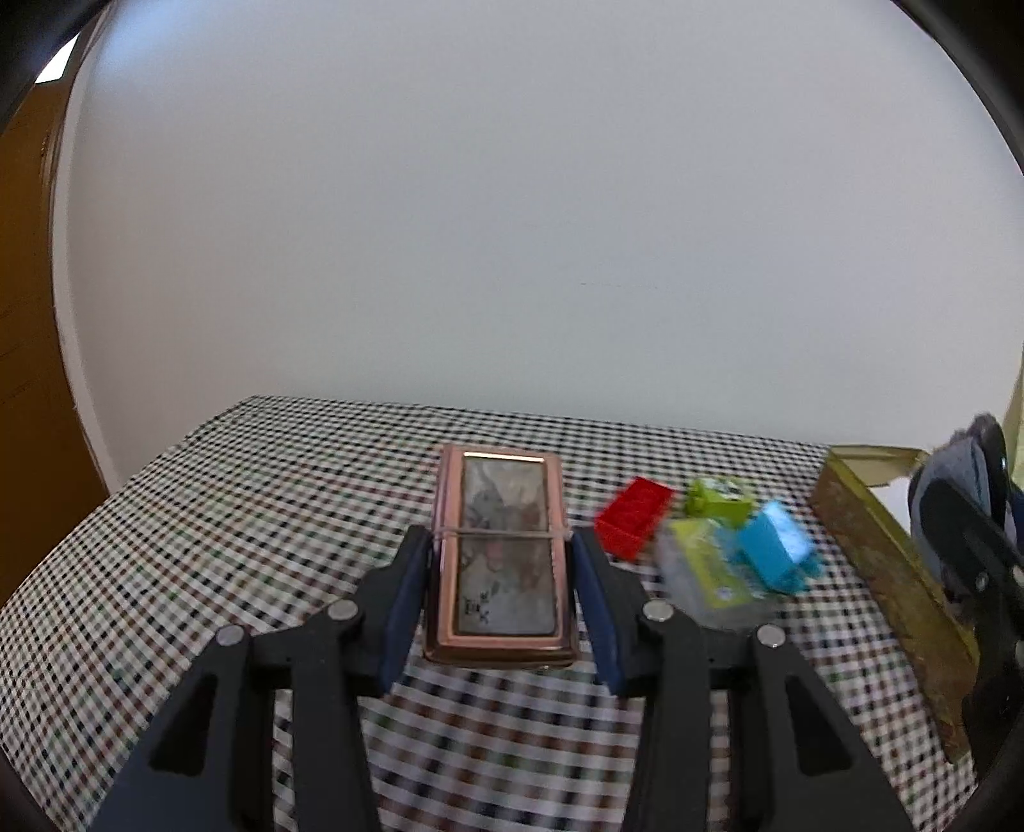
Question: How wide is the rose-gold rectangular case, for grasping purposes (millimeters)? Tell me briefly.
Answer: Looks like 40mm.

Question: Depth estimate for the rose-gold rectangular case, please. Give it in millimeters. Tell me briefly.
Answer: About 97mm.

